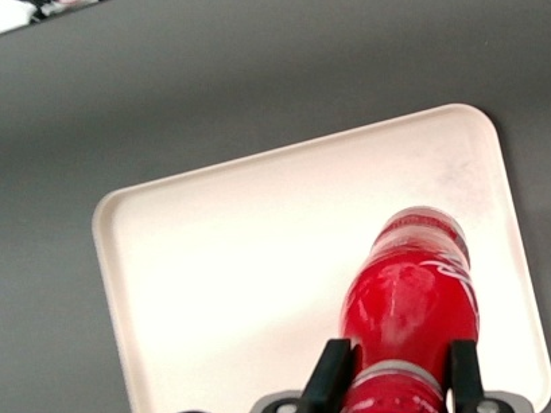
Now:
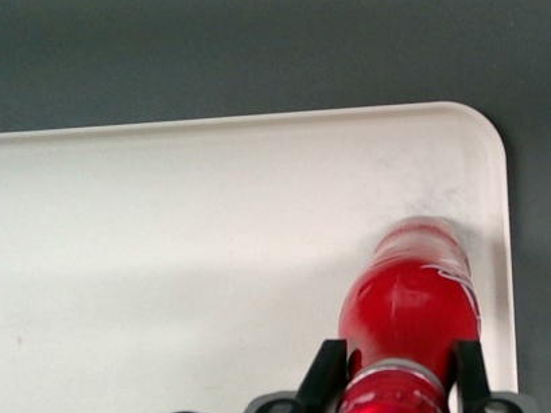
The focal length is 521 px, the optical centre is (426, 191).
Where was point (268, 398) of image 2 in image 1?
on the gripper
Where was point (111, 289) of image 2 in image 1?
[243, 272]
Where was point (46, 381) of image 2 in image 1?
[211, 341]
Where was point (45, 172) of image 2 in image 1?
[187, 201]
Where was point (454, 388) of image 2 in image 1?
moved
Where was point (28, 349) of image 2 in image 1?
[196, 321]
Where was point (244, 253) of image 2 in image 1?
[328, 232]
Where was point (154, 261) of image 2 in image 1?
[268, 248]
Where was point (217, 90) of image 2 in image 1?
[291, 126]
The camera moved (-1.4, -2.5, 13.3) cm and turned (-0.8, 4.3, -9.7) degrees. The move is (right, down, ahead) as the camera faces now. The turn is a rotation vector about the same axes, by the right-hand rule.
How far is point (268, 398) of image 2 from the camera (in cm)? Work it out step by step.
In image 1: it moves with the camera, so can't triangulate
Depth by eye: about 11.2 cm
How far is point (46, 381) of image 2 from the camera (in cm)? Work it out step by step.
In image 1: (211, 341)
Lens distortion: small
With the camera's turn undone = (211, 341) rotated by (0.8, -4.3, 9.7) degrees = (142, 296)
Parallax in x = 142 - 46 = 96 px
Pixels from centre = 142 - 426 = -284 px
Depth = (focal length * move right - pixels from centre * move ahead) / parallax = (521 * (-1.4) - (-284) * 13.3) / 96 = (-729.4 - (-3777.2)) / 96 = 3047.8 / 96 = 31.7 cm
